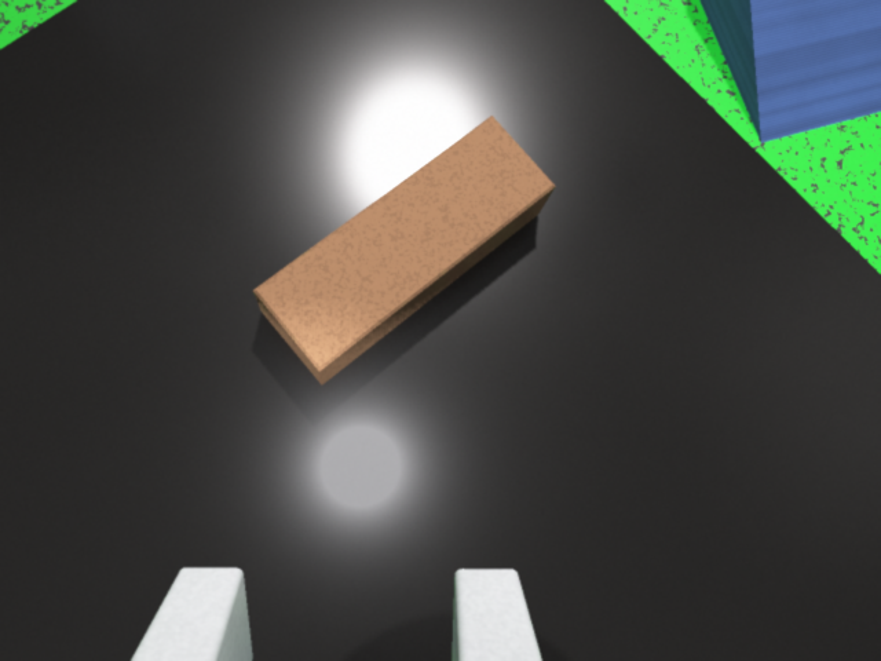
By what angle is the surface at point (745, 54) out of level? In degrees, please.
90 degrees
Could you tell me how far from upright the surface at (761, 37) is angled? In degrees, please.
60 degrees
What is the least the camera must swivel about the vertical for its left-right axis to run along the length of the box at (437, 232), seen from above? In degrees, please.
40 degrees
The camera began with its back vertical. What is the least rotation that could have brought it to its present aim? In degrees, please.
75 degrees
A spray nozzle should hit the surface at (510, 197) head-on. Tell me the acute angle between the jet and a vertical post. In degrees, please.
0 degrees
